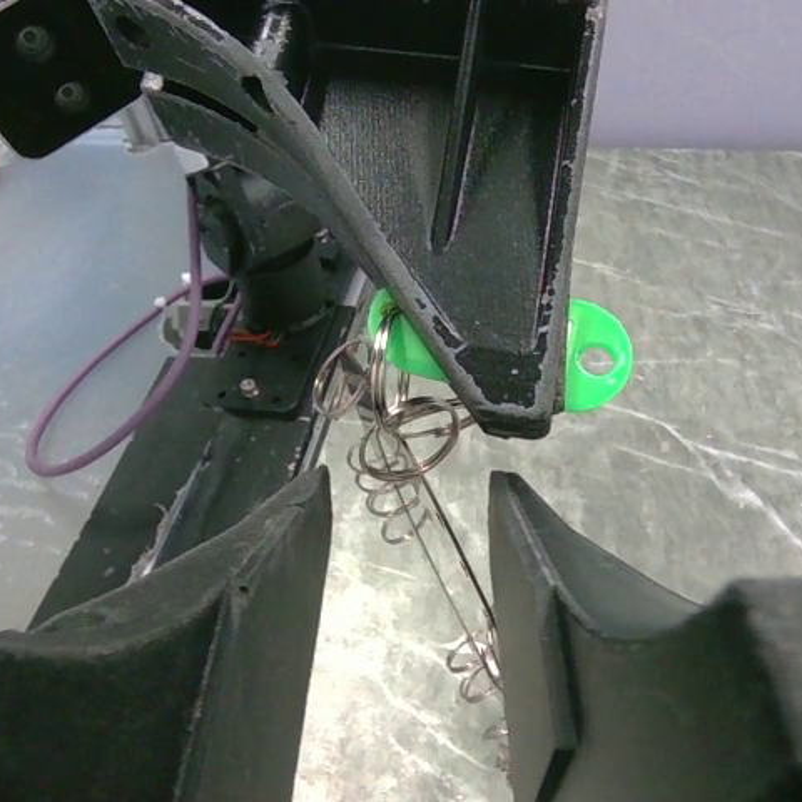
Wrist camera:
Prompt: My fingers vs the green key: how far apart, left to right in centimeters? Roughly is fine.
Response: Right 3 cm

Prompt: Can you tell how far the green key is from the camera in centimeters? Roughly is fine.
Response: 13 cm

